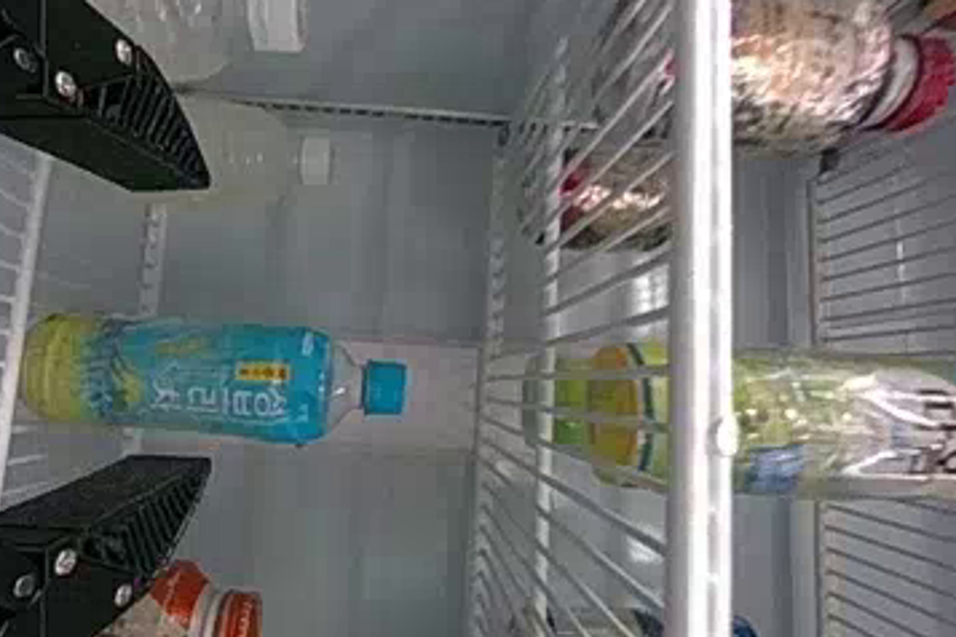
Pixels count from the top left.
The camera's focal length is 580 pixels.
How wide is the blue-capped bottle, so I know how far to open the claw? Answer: approximately 2.1 inches
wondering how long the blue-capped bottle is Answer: approximately 7.9 inches
